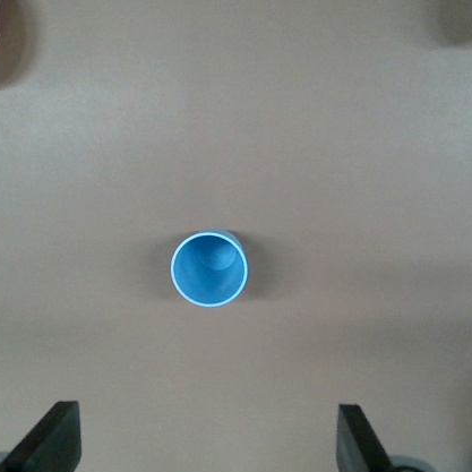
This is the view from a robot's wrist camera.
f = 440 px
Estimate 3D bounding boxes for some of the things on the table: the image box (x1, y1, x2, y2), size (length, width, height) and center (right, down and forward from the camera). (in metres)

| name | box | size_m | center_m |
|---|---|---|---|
| blue cup | [171, 230, 248, 307] | [0.080, 0.064, 0.093] | [-0.028, 0.034, 0.509] |

